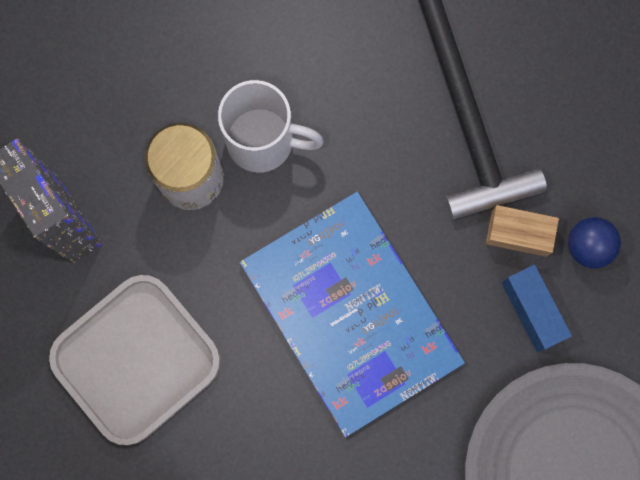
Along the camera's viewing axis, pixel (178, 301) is 1.24 metres out.
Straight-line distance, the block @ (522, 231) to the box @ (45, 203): 0.51 metres.
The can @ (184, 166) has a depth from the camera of 1.17 metres.
